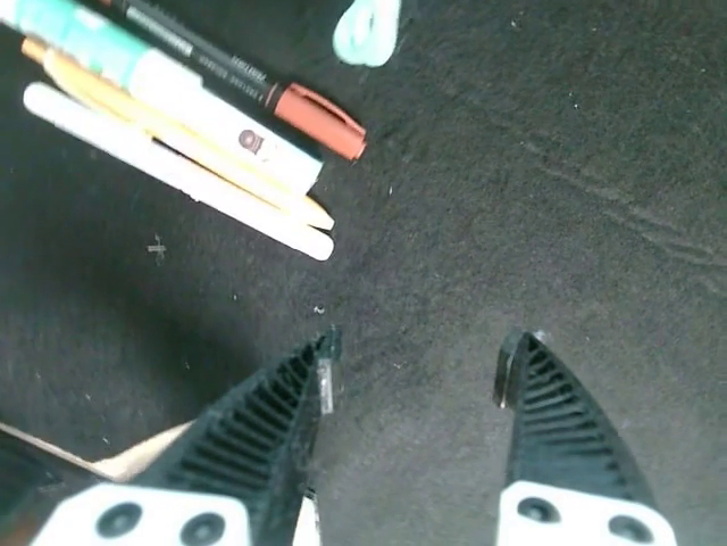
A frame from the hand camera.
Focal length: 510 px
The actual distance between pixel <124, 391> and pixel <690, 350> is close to 0.301 metres.
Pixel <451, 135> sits 0.246 metres from the camera.
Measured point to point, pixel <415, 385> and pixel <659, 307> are 0.136 metres apart.
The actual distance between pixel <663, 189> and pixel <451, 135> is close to 0.112 metres.
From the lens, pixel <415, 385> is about 0.275 metres away.
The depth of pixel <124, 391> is 0.264 metres.
